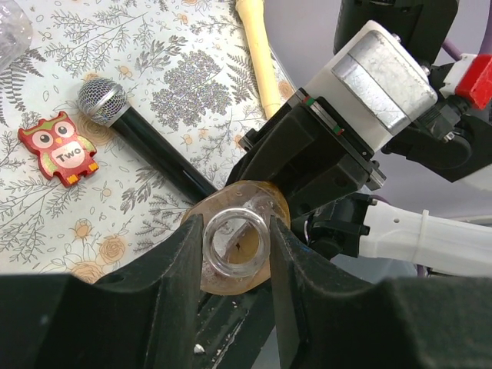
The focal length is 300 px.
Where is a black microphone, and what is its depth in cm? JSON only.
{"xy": [103, 101], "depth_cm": 31.1}
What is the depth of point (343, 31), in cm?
20.5
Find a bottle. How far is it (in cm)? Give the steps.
Pixel: (238, 211)
Opposite edges: (226, 186), (255, 285)
Size in pixels = sqrt((255 - 226)**2 + (285 - 186)**2) = 103 px
Real size ~ 5.5 cm
Distance = focal length * real size / size in pixels = 300 * 5.5 / 103 = 16.0 cm
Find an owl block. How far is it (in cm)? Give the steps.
Pixel: (65, 153)
Opposite edges: (41, 119), (80, 177)
Size in pixels = sqrt((80 - 41)**2 + (177 - 119)**2) = 70 px
Real size ~ 6.7 cm
Distance = focal length * real size / size in pixels = 300 * 6.7 / 70 = 28.7 cm
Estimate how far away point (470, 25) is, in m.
0.43
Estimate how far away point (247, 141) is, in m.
0.26
